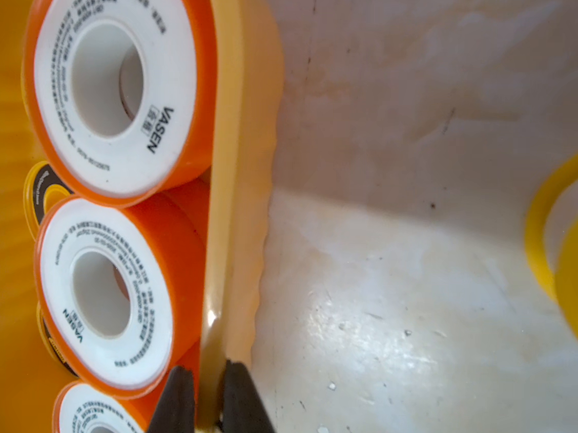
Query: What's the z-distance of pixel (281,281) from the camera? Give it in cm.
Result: Approximately 15.4cm
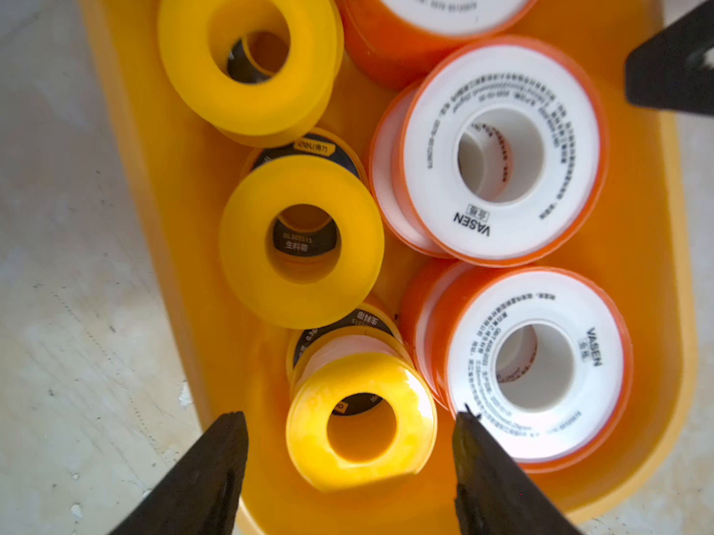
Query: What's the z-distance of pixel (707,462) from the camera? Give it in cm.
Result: Approximately 20.9cm
